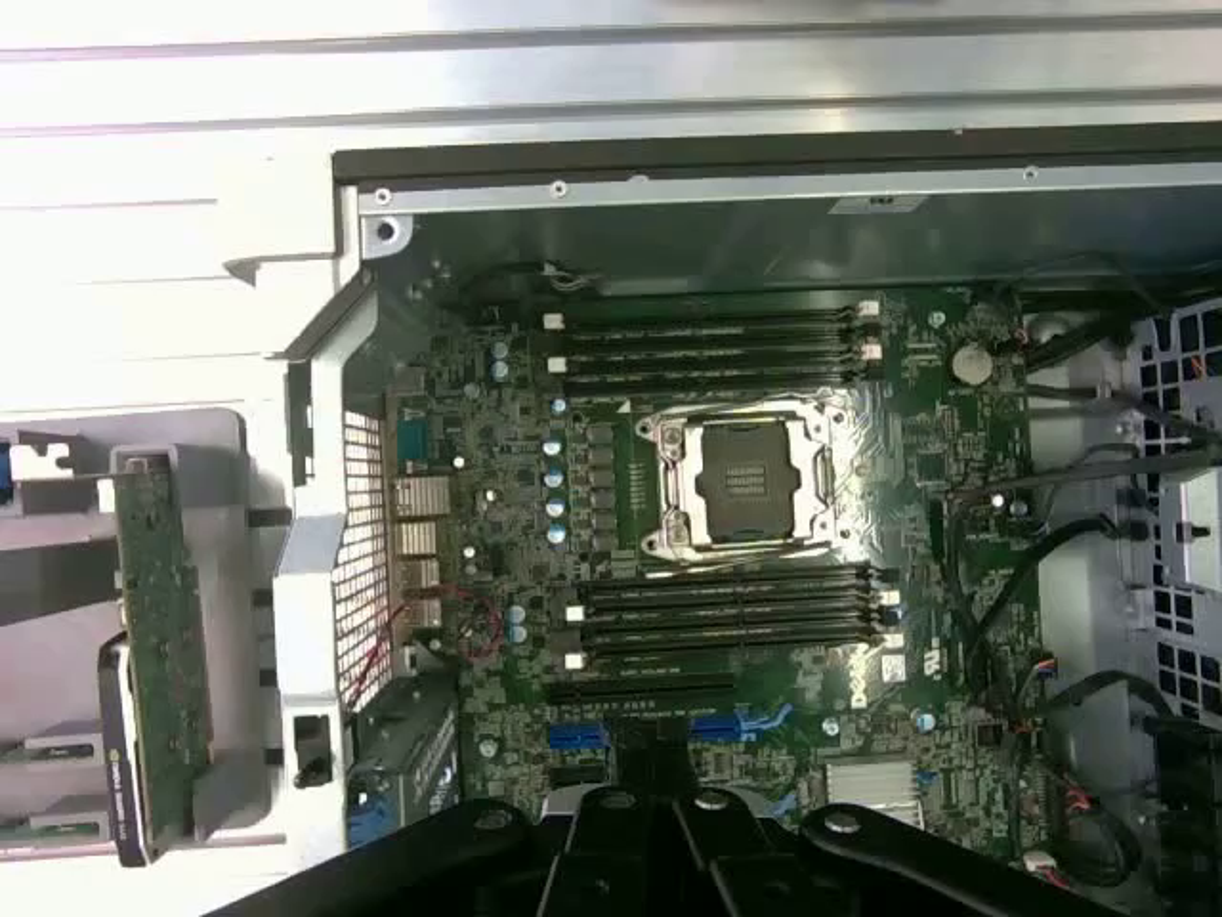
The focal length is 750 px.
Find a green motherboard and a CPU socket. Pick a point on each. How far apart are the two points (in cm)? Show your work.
Green motherboard: at (545, 511), depth ≈ 36.1 cm
CPU socket: at (749, 472), depth ≈ 36.1 cm
Difference across the image ≈ 10.0 cm
Depth difference = 36.1 - 36.1 = 0.0 cm
Total distance = √(difference across the image² + depth difference²) = √(10.0² + 0.0²) = 10.0 cm
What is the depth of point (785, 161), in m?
0.216
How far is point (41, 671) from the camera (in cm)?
36.2
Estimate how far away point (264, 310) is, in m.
0.215
